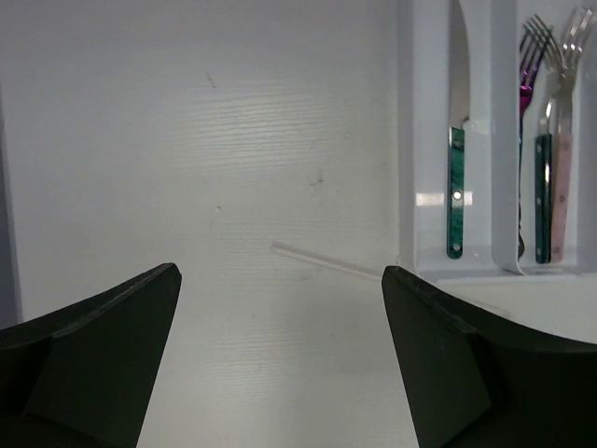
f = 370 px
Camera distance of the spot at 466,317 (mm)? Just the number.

88

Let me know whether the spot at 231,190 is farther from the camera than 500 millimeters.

no

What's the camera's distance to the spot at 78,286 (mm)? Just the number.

341

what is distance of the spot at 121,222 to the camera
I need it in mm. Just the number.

336

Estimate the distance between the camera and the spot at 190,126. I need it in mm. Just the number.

329

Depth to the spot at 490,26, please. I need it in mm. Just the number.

315

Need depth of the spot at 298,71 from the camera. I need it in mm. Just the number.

324

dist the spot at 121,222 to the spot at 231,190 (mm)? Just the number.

107

